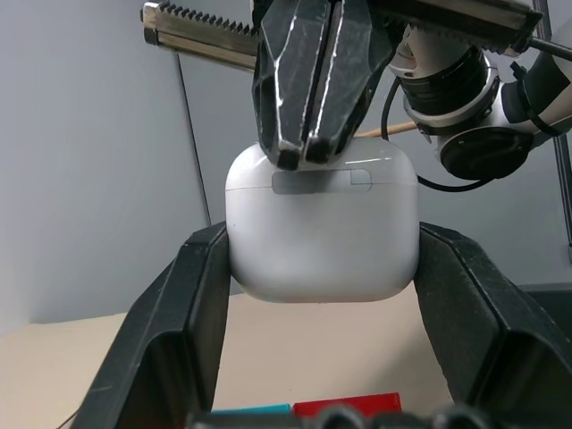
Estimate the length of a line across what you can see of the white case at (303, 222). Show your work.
True size ≈ 4.8 cm
Endpoints: (226, 225), (418, 218)
Size in the image = sqrt((418 - 226)^2 + (225 - 218)^2) = 192 px
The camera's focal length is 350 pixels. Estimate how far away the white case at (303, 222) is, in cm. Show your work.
Depth = focal length * true size / size in the image = 350 * 4.8 / 192 = 8.8 cm
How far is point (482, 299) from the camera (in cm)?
6.3
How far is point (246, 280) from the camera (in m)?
0.089
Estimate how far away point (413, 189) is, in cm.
8.8
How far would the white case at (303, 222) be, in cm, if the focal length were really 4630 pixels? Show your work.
Depth = focal length * true size / size in the image = 4630 * 4.8 / 192 = 115.8 cm
